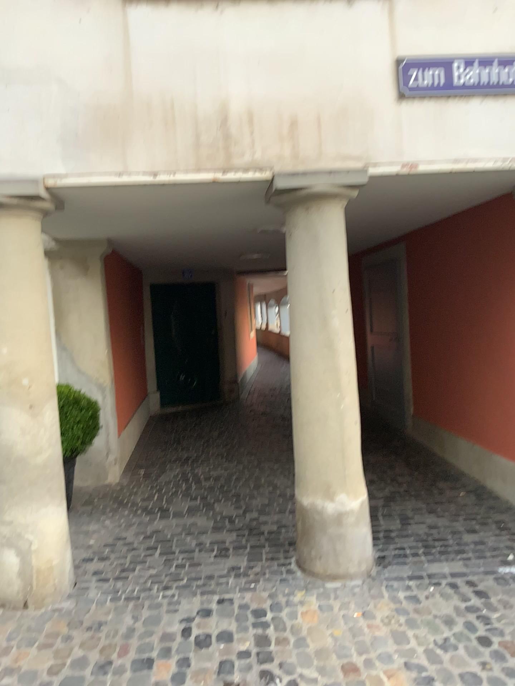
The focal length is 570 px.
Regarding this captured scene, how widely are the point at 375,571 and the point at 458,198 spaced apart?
269 centimetres

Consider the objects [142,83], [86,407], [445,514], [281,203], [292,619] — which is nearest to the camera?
[292,619]

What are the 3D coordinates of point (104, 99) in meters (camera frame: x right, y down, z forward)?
(-0.80, -1.25, 2.96)

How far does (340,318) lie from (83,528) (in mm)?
2356

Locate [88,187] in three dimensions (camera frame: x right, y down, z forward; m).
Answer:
(-0.90, -0.81, 3.04)

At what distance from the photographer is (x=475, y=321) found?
452 centimetres

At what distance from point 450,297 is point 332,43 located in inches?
96.7

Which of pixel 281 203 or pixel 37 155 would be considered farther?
pixel 281 203

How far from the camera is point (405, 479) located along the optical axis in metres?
4.70

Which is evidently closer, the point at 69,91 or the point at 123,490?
the point at 69,91

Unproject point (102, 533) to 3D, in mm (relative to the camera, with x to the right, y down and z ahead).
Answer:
(-1067, 1312, 3902)

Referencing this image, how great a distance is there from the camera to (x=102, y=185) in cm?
297

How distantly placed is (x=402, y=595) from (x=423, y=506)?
124cm

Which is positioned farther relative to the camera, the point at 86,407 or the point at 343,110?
the point at 86,407

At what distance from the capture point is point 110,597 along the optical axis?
3.06 meters

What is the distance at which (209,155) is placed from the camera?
9.93 ft

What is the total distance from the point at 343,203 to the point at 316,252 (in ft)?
1.15

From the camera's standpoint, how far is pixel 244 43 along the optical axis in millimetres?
3018

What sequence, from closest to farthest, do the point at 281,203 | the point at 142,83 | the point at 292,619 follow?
1. the point at 292,619
2. the point at 142,83
3. the point at 281,203

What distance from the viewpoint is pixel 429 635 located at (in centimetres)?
260

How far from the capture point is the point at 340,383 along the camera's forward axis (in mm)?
3186

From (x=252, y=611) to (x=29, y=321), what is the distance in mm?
1881

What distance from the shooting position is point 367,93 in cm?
308
